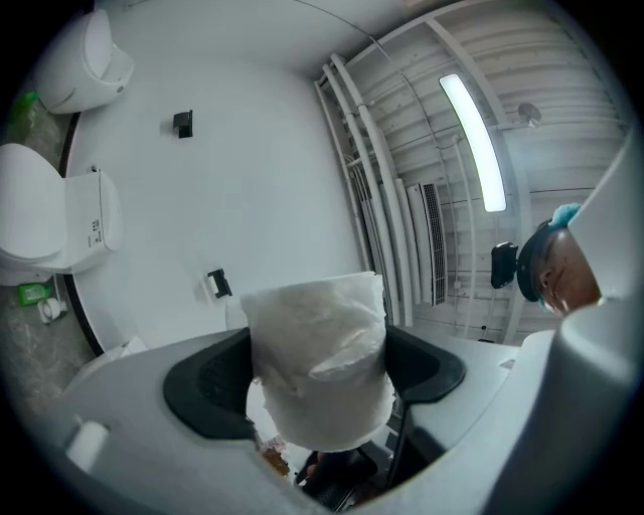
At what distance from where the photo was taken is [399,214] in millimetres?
1423

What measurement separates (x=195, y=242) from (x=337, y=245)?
127.8 centimetres

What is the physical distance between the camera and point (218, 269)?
2.989 feet

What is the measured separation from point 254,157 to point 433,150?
1.781 metres

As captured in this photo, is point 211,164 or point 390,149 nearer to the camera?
point 211,164

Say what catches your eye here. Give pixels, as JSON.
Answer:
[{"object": "ceiling tube", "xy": [472, 142]}]

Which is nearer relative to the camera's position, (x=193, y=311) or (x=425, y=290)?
(x=193, y=311)

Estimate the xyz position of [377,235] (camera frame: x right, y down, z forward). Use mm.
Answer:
(662, -214, 1769)

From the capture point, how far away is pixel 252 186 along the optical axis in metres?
1.064

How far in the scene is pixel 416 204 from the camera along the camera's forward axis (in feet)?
4.552

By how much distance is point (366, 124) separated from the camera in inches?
50.31

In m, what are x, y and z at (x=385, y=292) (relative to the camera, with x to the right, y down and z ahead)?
(0.839, 0.517, 1.911)

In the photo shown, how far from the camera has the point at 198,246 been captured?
0.831m

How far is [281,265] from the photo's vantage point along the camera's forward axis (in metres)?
1.214

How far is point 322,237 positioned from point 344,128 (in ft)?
5.438

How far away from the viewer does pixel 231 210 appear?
971mm

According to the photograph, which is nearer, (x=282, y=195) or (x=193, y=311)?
(x=193, y=311)

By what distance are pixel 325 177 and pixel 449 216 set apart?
4.672 ft
